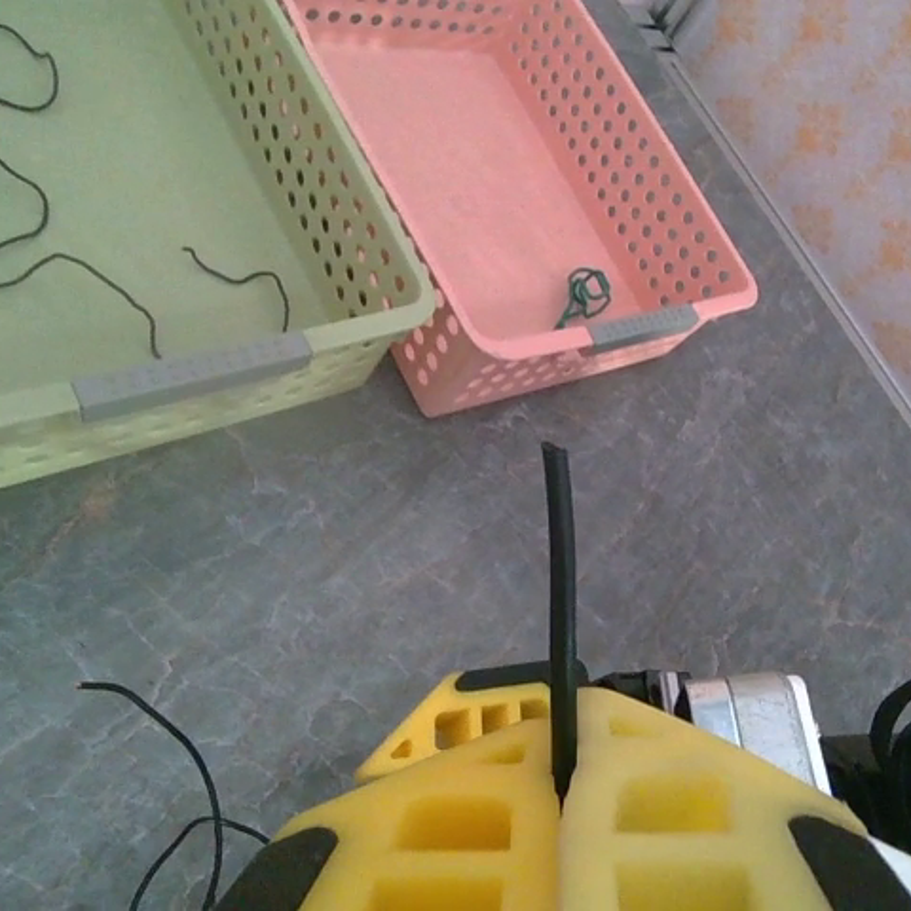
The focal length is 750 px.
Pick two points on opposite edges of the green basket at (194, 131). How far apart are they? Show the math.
Real size ≈ 17.7 cm
Edges: (10, 248), (412, 248)
Size in the image = 412 - 10 = 402 px
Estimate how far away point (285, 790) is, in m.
0.289
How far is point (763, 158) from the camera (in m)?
0.753
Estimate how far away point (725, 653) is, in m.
0.422
